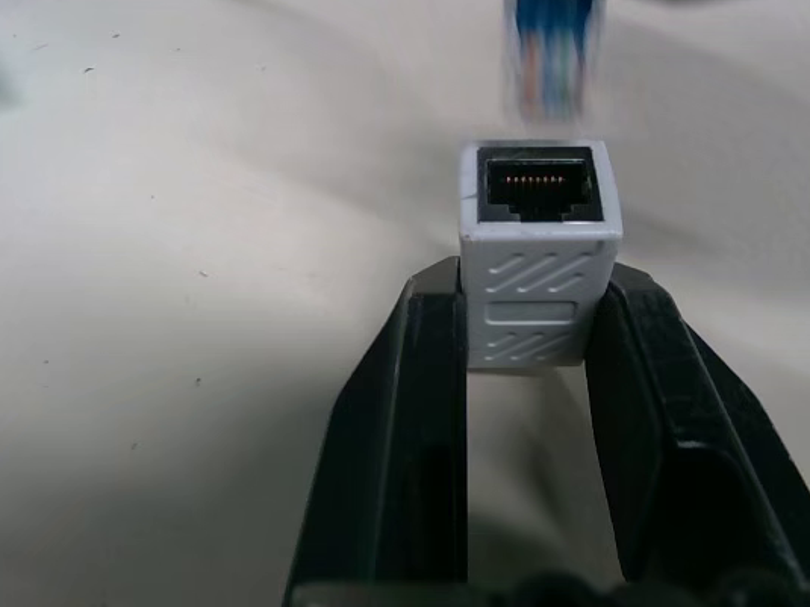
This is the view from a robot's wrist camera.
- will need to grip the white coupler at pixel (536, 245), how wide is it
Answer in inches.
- I'd say 0.8 in.
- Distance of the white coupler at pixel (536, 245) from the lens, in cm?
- It's about 7.8 cm away.
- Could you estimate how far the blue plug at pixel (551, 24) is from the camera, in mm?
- Approximately 74 mm.
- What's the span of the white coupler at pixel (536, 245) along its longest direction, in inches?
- About 1.4 in.
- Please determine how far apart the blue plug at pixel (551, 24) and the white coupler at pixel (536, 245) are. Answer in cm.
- Around 2.8 cm, point to point.
